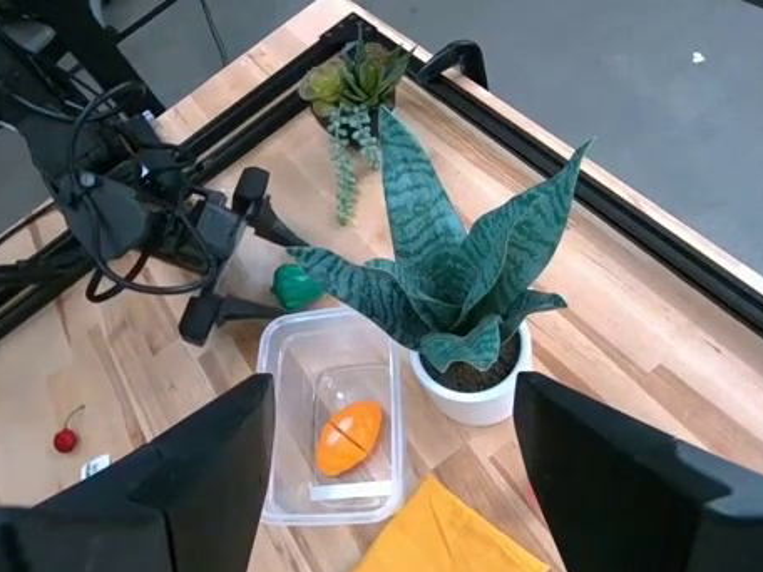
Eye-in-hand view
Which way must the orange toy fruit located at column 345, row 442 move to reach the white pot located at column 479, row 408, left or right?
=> right
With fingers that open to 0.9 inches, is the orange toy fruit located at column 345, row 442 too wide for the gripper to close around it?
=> Yes.
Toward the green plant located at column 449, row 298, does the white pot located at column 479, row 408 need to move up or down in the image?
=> up
